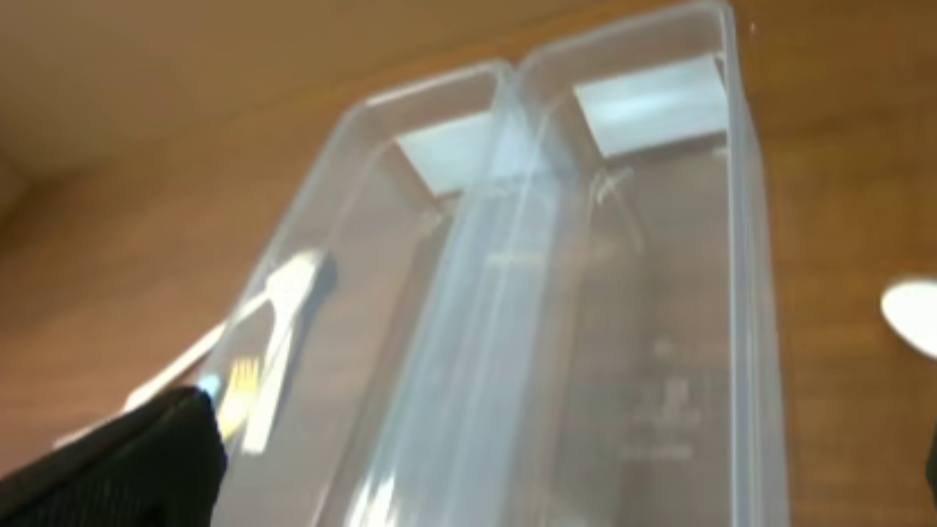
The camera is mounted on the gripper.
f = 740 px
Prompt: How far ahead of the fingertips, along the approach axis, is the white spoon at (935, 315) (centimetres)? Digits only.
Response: 19.5

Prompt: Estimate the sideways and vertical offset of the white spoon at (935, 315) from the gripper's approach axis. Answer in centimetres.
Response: right: 15.9 / down: 12.7

